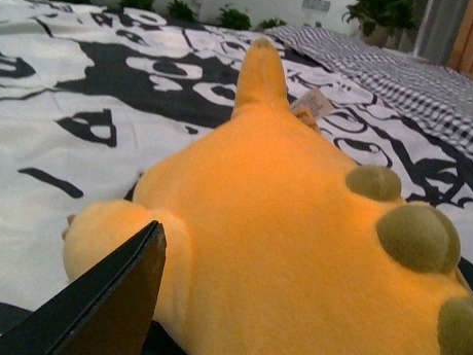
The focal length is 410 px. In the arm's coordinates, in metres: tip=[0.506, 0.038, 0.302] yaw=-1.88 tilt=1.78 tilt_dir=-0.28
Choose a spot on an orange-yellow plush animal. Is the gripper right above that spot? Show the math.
Orange-yellow plush animal: pixel (275, 233)
Spot straight below the gripper: (306, 340)
Offset right in the image ~ -0.012 m
Offset up in the image ~ 0.032 m
Image right, in the arm's axes = (cos(yaw), sin(yaw)) = (cos(-1.88), sin(-1.88)) = (-0.304, -0.953)
Image up, in the arm's axes = (-sin(yaw), cos(yaw)) = (0.953, -0.304)
Move = offset right * image right + offset up * image up = -0.012 * (-0.304, -0.953) + 0.032 * (0.953, -0.304) = (0.034, 0.002) m
Goal = tip + move = (0.506, 0.038) + (0.034, 0.002) = (0.540, 0.040) m
Distance to move = sqrt(0.034**2 + 0.002**2) = 0.034 m
Lined up (within 0.02 m)? 0.034 >= 0.02, so no
